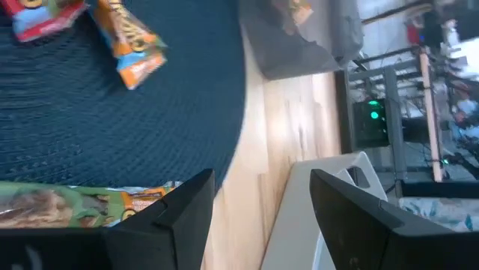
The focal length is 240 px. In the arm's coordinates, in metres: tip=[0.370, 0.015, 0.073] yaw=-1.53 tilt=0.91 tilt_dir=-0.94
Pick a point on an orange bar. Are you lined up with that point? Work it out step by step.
Orange bar: at (128, 40)
Spot straight below the gripper: (159, 171)
Gap right in the picture ≈ -0.035 m
Gap up in the picture ≈ 0.076 m
Picture right, in the arm's axes = (cos(yaw), sin(yaw)) = (cos(-1.53), sin(-1.53)) = (0.041, -0.999)
Picture up, in the arm's axes = (-sin(yaw), cos(yaw)) = (0.999, 0.041)
Move = gap right · picture right + gap up · picture up = -0.035 · (0.041, -0.999) + 0.076 · (0.999, 0.041) = (0.074, 0.038) m
Target = tip + move = (0.370, 0.015) + (0.074, 0.038) = (0.444, 0.053) m
Length of the move = √(0.074² + 0.038²) = 0.083 m
Lined up (within 0.02 m)? 0.083 ≥ 0.02, so no
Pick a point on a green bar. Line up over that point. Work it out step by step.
Green bar: at (68, 204)
Spot straight below the gripper: (159, 171)
Gap right in the picture ≈ -0.059 m
Gap up in the picture ≈ -0.013 m
Picture right, in the arm's axes = (cos(yaw), sin(yaw)) = (cos(-1.53), sin(-1.53)) = (0.041, -0.999)
Picture up, in the arm's axes = (-sin(yaw), cos(yaw)) = (0.999, 0.041)
Move = gap right · picture right + gap up · picture up = -0.059 · (0.041, -0.999) + (-0.013) · (0.999, 0.041) = (-0.015, 0.058) m
Target = tip + move = (0.370, 0.015) + (-0.015, 0.058) = (0.355, 0.073) m
Length of the move = √((-0.015)² + 0.058²) = 0.060 m
Lined up to begin with (within 0.02 m)? 0.060 ≥ 0.02, so no
